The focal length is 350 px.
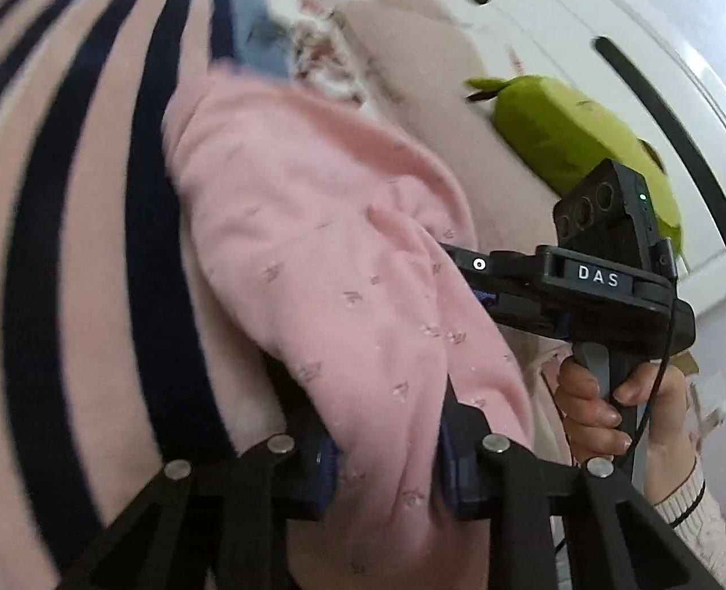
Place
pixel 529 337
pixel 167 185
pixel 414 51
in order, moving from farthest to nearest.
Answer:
pixel 414 51 > pixel 529 337 > pixel 167 185

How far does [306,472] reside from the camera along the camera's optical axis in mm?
74

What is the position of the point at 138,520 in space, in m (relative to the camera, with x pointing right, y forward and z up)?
(-0.050, 0.053, -0.049)

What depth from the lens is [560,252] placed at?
0.410 ft

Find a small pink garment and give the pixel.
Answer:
(333,256)

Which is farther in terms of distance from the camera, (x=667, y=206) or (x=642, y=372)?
(x=667, y=206)

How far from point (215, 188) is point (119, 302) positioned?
63 mm

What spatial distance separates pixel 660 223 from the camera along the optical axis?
0.326 meters

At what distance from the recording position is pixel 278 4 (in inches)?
15.78

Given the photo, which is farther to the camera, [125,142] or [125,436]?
[125,142]

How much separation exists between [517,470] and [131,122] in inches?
9.79

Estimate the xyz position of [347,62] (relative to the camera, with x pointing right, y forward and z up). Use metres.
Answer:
(-0.028, 0.418, 0.329)

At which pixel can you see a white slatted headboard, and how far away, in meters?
[646,91], 0.453 meters

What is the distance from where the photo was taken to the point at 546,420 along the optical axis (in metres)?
0.280

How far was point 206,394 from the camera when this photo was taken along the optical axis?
0.128 m

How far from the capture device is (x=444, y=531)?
84 mm

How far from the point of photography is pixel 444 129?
353mm

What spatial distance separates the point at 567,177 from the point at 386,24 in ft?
1.222

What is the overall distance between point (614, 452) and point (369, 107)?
42.1 cm

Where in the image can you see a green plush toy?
(566, 136)
